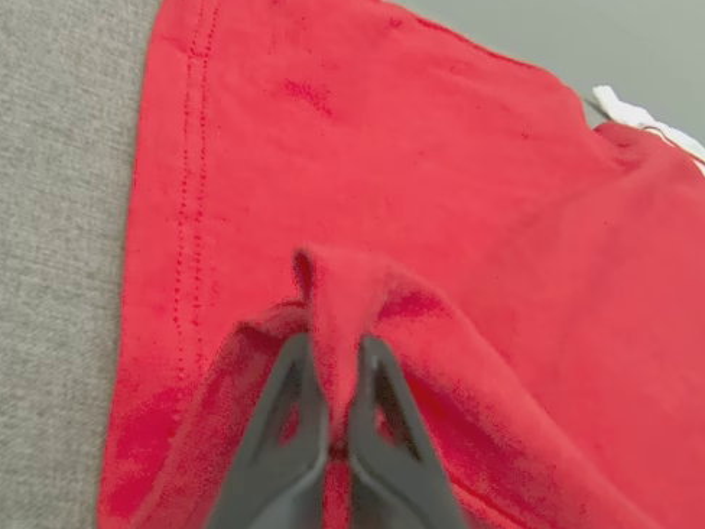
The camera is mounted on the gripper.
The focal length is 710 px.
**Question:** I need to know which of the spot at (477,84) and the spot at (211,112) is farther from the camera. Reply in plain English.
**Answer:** From the camera's viewpoint, the farther of the spot at (477,84) and the spot at (211,112) is the spot at (477,84).

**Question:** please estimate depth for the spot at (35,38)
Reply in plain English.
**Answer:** From the lens, the spot at (35,38) is about 181 millimetres away.

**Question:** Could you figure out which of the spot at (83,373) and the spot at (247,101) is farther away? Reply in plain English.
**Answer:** Looking at the spot at (83,373) and the spot at (247,101), the one further back is the spot at (247,101).

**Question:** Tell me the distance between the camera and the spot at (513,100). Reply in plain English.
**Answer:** The scene depth at the spot at (513,100) is 298 millimetres.

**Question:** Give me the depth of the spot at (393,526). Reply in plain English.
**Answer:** The scene depth at the spot at (393,526) is 72 millimetres.

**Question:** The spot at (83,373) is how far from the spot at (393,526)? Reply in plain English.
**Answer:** The vector from the spot at (393,526) to the spot at (83,373) has a length of 82 millimetres.

